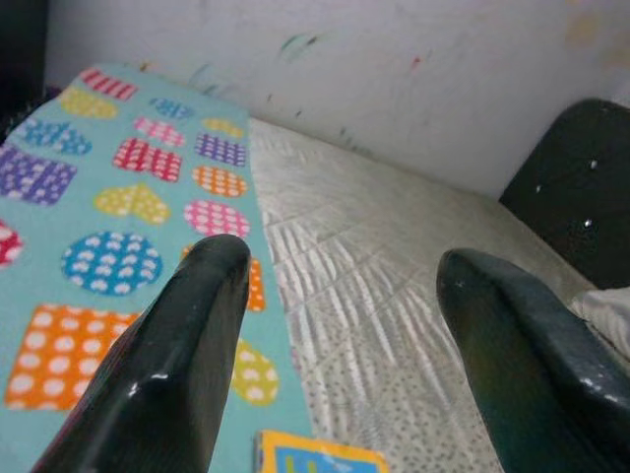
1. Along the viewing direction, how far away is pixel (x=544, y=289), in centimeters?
Somewhere near 7.5 cm.
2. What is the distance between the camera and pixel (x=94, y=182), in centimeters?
It's about 70.8 cm away.
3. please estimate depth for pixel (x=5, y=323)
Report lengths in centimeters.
The depth is 43.6 cm.
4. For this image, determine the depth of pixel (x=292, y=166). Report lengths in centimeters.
Maybe 116.6 cm.
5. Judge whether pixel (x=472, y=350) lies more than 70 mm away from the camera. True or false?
True.
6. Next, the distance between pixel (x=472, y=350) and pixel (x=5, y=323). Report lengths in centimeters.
Roughly 51.8 cm in a straight line.
